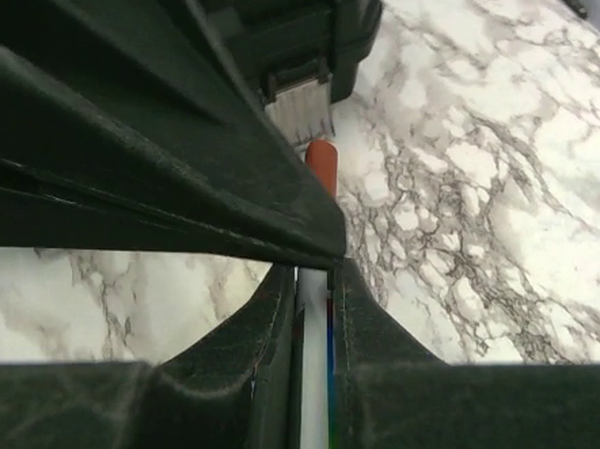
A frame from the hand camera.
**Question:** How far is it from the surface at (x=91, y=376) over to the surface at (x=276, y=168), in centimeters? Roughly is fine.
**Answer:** 7 cm

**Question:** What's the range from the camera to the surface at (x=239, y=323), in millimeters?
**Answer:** 104 mm

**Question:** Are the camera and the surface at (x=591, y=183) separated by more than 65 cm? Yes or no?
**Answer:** no

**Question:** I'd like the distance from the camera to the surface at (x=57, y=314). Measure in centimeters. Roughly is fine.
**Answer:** 45 cm

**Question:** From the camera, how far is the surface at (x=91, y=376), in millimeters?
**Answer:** 39 mm

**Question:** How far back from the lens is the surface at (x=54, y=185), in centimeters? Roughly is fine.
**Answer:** 10 cm

